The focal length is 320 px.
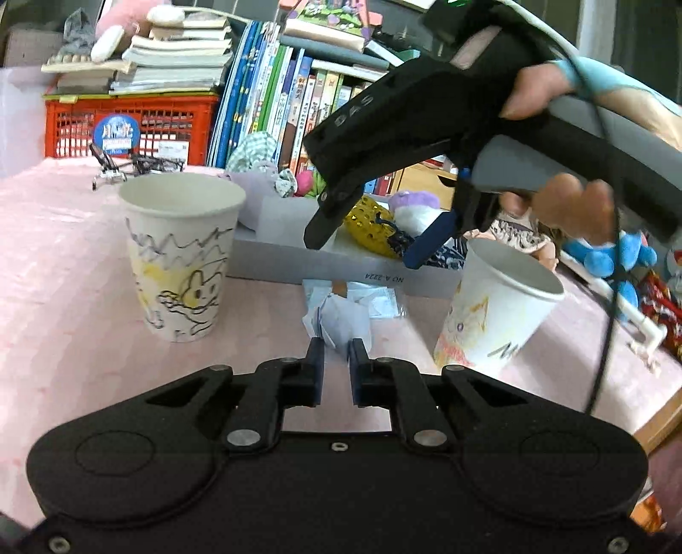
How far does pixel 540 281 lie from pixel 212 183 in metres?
0.235

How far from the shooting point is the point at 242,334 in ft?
0.659

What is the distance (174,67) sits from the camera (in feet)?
1.332

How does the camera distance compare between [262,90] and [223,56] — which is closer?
[223,56]

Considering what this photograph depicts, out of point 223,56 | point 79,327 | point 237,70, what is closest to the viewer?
point 79,327

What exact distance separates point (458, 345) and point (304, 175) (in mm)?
262

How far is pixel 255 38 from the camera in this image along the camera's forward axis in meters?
0.432

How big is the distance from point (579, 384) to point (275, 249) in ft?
1.013

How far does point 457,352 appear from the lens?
0.199m

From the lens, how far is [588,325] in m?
0.343

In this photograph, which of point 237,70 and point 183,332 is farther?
point 237,70

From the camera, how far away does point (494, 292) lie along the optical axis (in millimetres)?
170

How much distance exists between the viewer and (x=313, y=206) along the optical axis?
0.309 meters

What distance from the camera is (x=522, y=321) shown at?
6.62 inches

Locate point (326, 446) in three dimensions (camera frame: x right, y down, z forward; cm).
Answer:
(-0.3, 3.7, 5.8)

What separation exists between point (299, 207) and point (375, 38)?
0.522 m

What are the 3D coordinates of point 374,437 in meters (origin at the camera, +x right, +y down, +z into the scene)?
(0.008, 0.036, 0.062)

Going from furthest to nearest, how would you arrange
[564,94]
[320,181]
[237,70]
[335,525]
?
[237,70]
[320,181]
[564,94]
[335,525]

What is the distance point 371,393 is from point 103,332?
17.3 cm

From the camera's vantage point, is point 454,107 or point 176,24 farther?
point 176,24

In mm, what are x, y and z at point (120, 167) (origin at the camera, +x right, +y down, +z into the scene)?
(-359, -165, 412)

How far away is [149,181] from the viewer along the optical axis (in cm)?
16.7

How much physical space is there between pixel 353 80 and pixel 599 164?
1.839 ft
